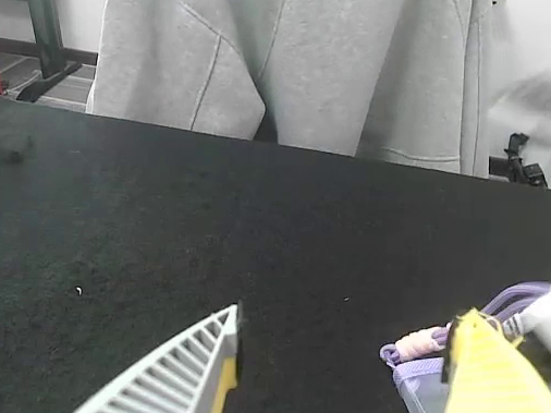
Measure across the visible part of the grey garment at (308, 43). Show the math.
Actual size ≈ 52.6 cm
Opposite edges: (103, 39), (486, 48)
Size in the image = sqrt((486 - 103)^2 + (48 - 39)^2) = 383 px
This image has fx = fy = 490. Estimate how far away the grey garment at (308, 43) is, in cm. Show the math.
Depth = focal length * actual size / size in the image = 490 * 52.6 / 383 = 67.3 cm
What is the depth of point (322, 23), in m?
0.650
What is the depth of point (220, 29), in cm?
62.5
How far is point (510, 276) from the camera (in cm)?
42.9
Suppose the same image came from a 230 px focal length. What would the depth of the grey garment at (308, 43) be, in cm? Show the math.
Depth = focal length * actual size / size in the image = 230 * 52.6 / 383 = 31.6 cm
